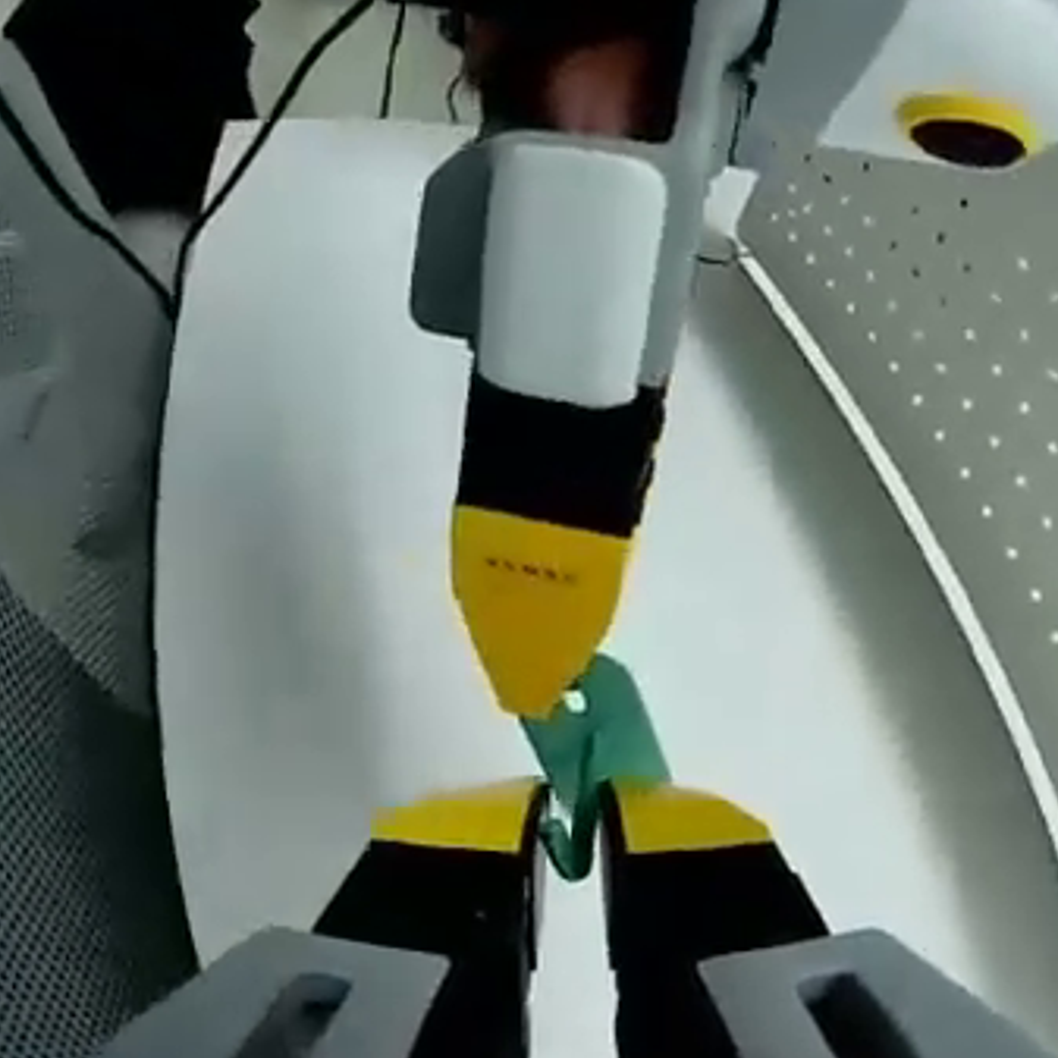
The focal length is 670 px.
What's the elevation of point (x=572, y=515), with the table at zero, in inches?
around 5.8 inches
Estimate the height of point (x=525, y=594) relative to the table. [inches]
around 5.2 inches
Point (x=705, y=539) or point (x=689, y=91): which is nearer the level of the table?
point (x=705, y=539)
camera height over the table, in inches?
around 8.7 inches
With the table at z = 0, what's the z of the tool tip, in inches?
around 3.8 inches
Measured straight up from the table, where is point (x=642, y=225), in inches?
around 7.4 inches
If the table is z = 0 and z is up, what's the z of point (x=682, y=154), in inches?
around 7.7 inches
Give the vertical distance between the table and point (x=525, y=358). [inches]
around 6.6 inches
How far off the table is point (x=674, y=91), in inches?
around 7.9 inches
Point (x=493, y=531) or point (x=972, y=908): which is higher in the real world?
point (x=493, y=531)
